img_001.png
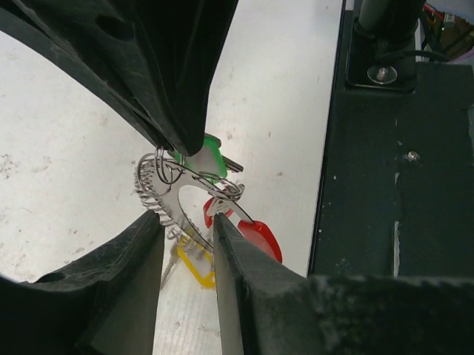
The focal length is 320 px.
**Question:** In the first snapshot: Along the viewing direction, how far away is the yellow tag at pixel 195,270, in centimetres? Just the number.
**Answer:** 28.2

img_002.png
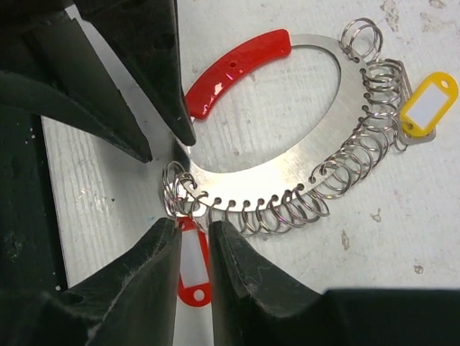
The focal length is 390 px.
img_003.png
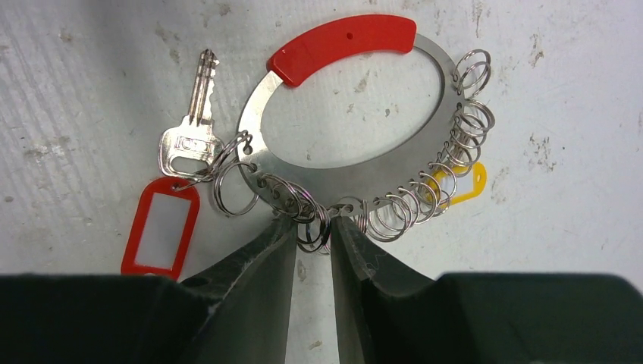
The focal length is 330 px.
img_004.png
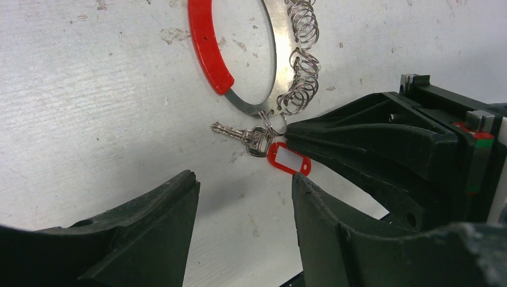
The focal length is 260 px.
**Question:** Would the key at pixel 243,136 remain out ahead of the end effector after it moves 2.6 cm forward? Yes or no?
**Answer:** Yes

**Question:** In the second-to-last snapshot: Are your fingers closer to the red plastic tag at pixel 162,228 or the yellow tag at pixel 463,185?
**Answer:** red plastic tag

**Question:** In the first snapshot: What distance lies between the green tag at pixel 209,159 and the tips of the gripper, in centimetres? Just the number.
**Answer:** 3.0

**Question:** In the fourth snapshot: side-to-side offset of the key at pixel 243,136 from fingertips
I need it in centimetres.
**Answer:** left 0.3

